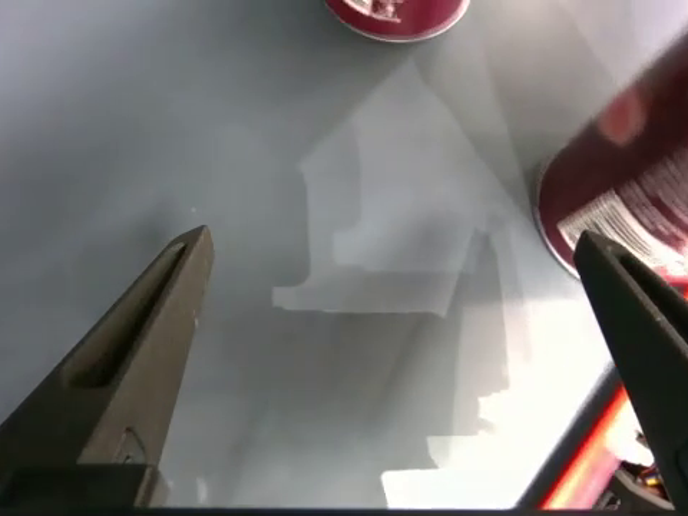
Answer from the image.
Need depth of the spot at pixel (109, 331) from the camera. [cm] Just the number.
9
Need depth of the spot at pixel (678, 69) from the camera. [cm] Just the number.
11
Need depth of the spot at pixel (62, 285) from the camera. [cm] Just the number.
17
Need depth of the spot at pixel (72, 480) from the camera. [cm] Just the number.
6
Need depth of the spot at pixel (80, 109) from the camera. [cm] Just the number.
19
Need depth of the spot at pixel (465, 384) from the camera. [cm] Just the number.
16
